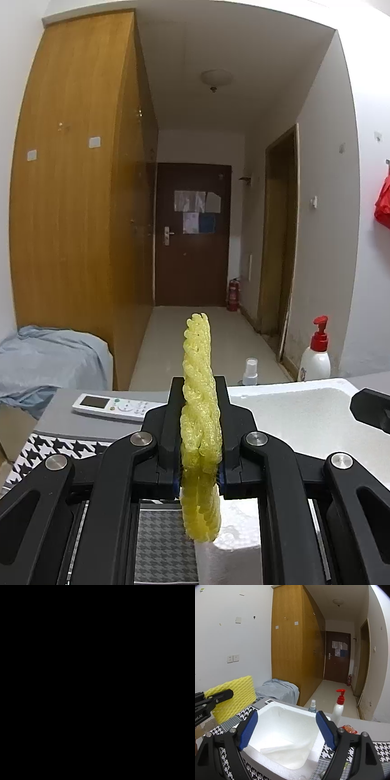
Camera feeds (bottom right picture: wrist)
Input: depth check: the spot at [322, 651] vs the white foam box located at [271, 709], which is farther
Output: The spot at [322, 651] lies farther out.
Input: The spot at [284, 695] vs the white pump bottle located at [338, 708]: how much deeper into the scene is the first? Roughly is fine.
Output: About 94 centimeters.
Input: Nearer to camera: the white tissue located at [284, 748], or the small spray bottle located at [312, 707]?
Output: Pretty sure it's the white tissue.
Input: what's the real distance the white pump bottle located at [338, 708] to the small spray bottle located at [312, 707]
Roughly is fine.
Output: Around 11 centimeters.
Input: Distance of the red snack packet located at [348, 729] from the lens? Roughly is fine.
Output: The camera is 31 centimeters from the red snack packet located at [348, 729].
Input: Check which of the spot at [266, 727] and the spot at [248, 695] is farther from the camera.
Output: The spot at [266, 727] is more distant.
